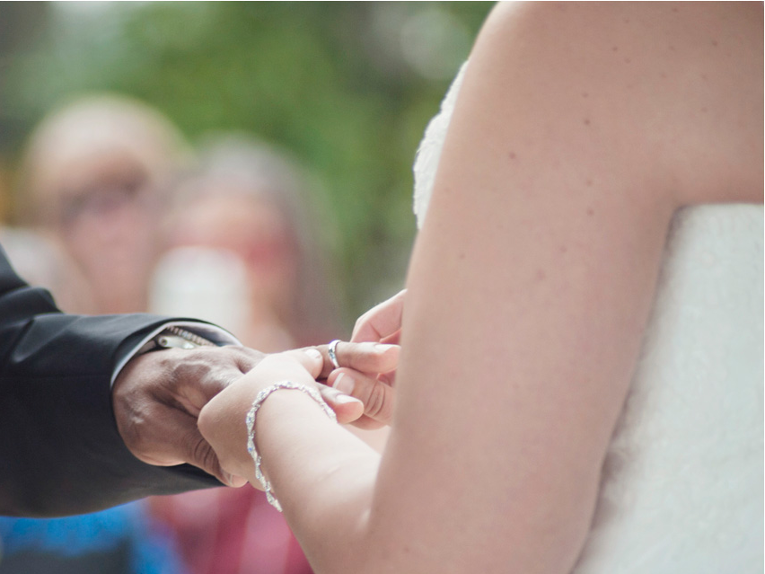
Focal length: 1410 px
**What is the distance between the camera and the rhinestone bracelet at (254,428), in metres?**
~0.742 m

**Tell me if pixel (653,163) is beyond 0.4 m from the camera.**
yes

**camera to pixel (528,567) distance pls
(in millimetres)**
~660 mm

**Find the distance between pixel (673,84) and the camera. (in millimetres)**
~644 mm

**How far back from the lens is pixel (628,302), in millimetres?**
~651 mm

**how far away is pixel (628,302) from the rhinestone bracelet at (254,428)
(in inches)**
~8.2 in

